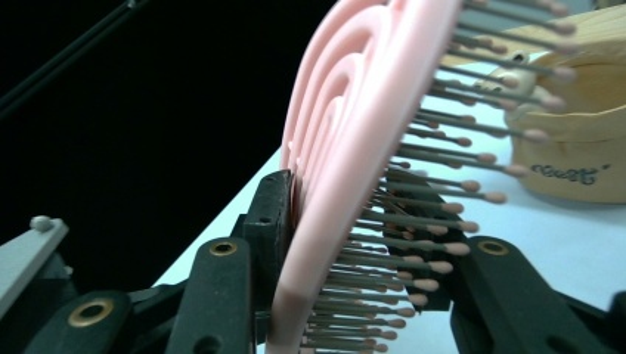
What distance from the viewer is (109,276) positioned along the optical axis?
1082 millimetres

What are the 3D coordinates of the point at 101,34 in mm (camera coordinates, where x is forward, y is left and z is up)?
(969, 643, 432)

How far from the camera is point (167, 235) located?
46.23 inches

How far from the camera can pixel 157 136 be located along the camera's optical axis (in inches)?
43.39

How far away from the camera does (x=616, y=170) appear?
6.84 inches

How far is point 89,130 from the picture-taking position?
97.1 centimetres

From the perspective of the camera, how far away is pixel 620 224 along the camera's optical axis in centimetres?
18.7

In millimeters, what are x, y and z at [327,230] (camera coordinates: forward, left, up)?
(56, -3, -10)

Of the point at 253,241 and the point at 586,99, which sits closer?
the point at 253,241

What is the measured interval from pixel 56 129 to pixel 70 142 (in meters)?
0.05

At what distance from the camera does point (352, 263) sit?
7.4 cm

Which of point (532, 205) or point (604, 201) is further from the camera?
point (532, 205)

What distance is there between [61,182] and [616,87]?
47.15 inches

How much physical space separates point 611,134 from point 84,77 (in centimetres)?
117.9

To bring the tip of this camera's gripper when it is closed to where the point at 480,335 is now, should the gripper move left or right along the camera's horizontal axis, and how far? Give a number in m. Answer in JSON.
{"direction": "right", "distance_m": 0.024}

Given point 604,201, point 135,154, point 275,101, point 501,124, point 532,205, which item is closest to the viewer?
point 604,201

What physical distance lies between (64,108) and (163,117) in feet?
0.90

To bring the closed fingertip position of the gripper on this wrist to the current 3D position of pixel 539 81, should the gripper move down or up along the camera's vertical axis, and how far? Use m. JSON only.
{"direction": "up", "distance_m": 0.069}

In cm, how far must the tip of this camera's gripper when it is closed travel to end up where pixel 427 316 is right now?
15.4

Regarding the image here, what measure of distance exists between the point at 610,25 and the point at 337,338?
42.1 centimetres

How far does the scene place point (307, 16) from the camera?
4.705 ft

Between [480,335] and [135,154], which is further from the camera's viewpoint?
[135,154]

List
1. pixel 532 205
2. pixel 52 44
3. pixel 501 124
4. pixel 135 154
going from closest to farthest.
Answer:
pixel 532 205
pixel 501 124
pixel 52 44
pixel 135 154

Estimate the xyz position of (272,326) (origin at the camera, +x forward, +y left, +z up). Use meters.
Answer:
(0.068, 0.008, -0.032)

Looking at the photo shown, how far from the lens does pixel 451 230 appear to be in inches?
2.99

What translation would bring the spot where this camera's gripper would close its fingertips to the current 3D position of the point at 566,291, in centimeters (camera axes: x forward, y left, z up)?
(6.9, -13.5, -5.9)

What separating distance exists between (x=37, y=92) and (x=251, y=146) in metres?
0.71
